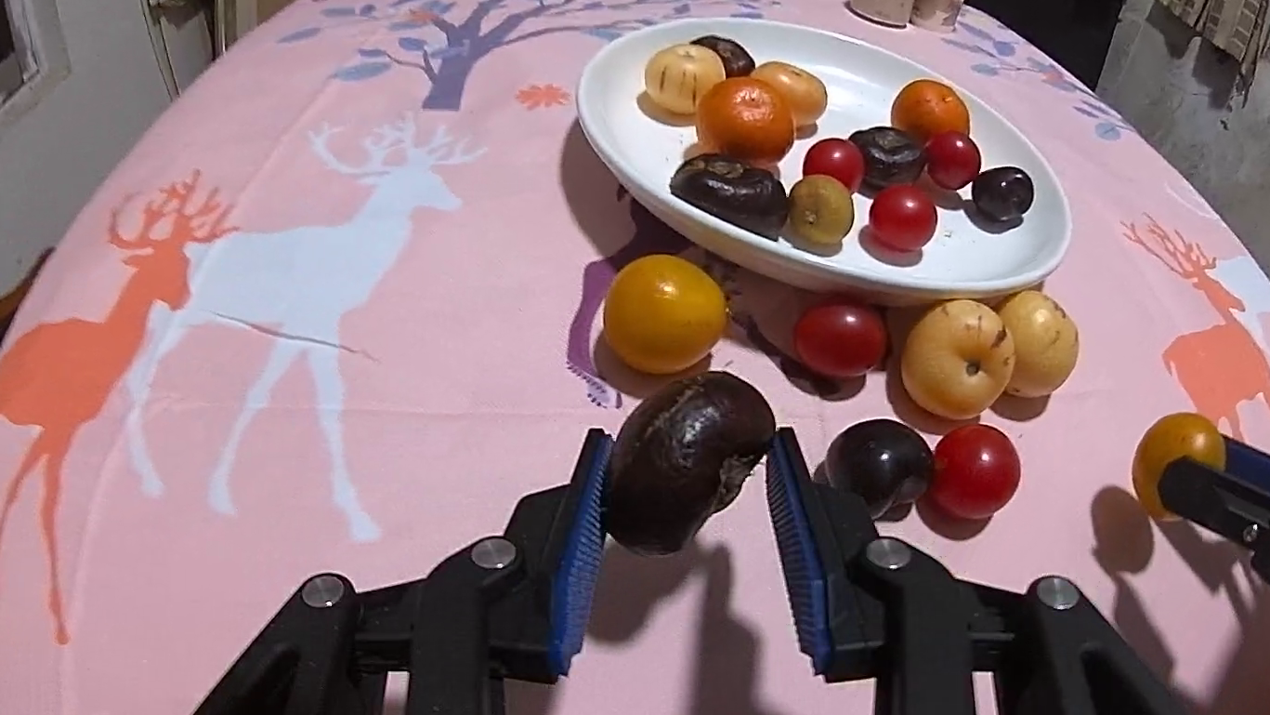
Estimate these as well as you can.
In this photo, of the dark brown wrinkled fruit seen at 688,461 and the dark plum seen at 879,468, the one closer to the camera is the dark brown wrinkled fruit.
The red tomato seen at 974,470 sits 14.8 centimetres from the camera.
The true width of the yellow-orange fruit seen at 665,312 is 3.8 centimetres.
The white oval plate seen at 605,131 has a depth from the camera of 23.0 centimetres.
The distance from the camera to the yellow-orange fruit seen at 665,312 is 17.0 centimetres.
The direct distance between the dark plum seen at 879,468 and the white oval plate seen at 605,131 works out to 16.8 centimetres.
